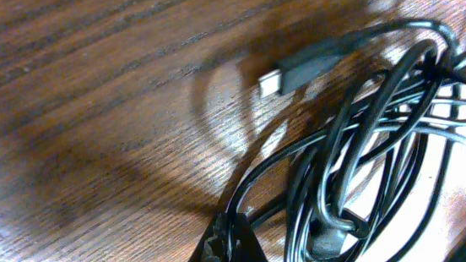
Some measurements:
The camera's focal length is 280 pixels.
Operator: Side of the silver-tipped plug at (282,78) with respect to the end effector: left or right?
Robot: Right.
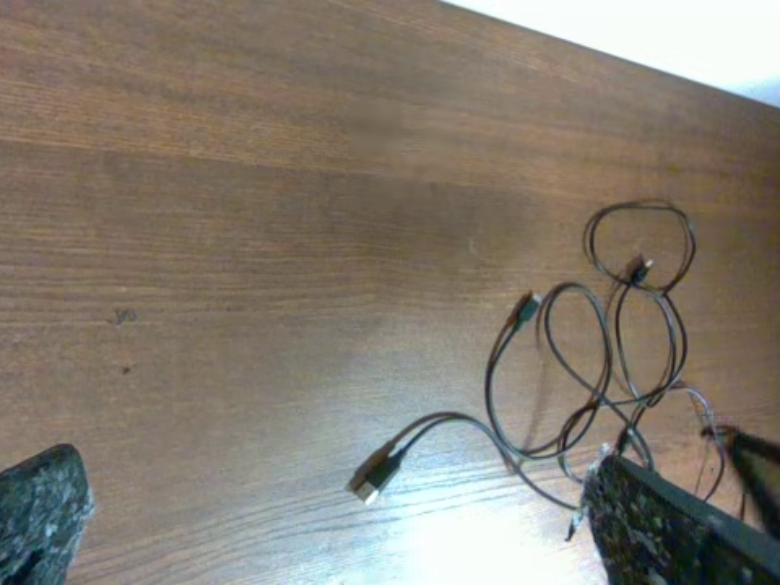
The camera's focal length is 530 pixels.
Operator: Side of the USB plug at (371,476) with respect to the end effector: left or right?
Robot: Right.
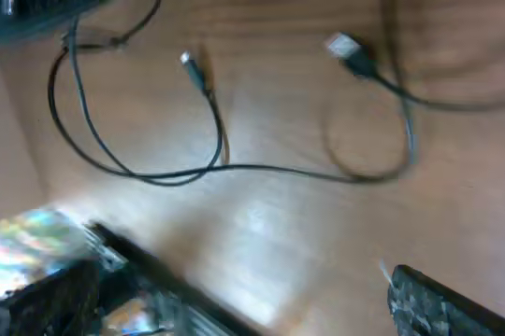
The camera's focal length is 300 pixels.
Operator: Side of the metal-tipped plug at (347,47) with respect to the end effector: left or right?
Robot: Right.
